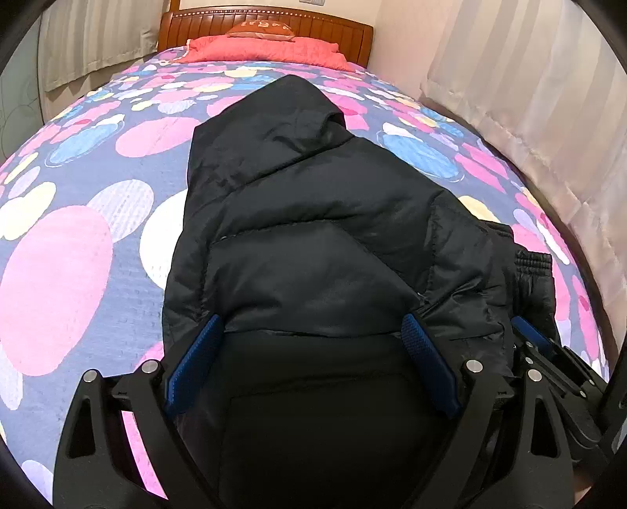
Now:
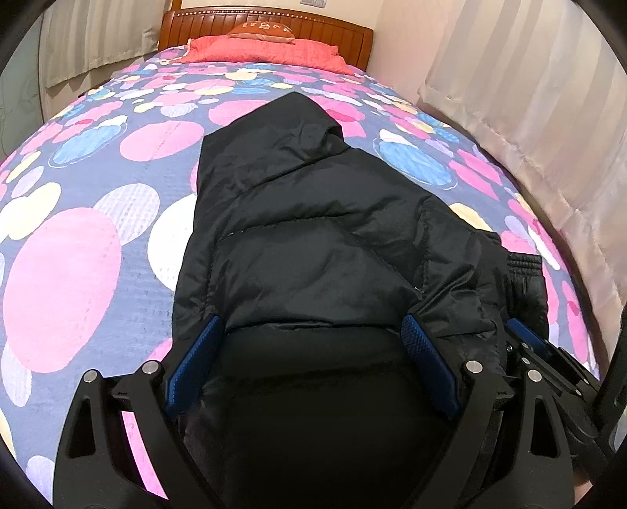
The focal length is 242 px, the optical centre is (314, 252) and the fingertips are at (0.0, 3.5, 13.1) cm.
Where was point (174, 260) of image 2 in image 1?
[167, 258]
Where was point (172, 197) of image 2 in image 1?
[167, 192]
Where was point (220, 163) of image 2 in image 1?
[209, 156]
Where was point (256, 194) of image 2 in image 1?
[249, 191]
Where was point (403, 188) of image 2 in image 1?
[411, 182]
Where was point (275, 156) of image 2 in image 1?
[268, 147]
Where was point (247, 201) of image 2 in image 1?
[240, 199]
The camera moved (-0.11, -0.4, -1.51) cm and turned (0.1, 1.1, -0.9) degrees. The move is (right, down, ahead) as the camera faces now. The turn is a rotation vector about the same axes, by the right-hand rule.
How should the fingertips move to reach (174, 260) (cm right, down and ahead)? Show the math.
Match in image 1: (167, 258)
Lens distortion: too large to triangulate
Depth by eye ≈ 16.9 cm
Right of the camera ≈ -11.1 cm
Down from the camera ≈ 0.6 cm
From the fingertips = (right, down, depth) - fingertips = (-11.1, 0.6, 16.9) - (0.0, 3.5, 13.1) = (-11.1, -2.9, 3.8) cm
Between the fingers? no
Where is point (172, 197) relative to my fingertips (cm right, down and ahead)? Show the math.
Match in image 1: (167, 192)
Lens distortion: too large to triangulate
Depth by eye ≈ 20.8 cm
Right of the camera ≈ -14.3 cm
Down from the camera ≈ -5.6 cm
From the fingertips = (right, down, depth) - fingertips = (-14.3, -5.6, 20.8) - (0.0, 3.5, 13.1) = (-14.3, -9.1, 7.7) cm
Between the fingers? no
